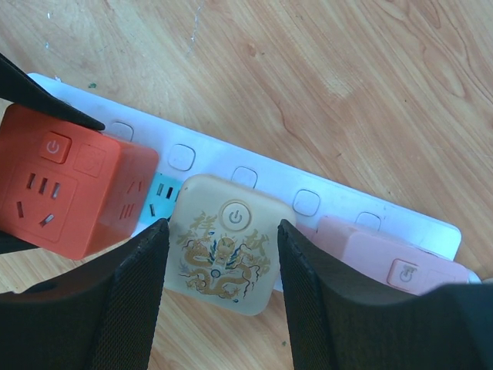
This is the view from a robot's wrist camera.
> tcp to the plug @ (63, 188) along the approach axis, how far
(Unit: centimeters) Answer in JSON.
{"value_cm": 1.3}
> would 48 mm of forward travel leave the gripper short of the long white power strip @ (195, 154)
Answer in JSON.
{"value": true}
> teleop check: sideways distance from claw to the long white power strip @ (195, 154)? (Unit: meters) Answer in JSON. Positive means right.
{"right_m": -0.020}
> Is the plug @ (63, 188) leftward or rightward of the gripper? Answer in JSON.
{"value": "left"}
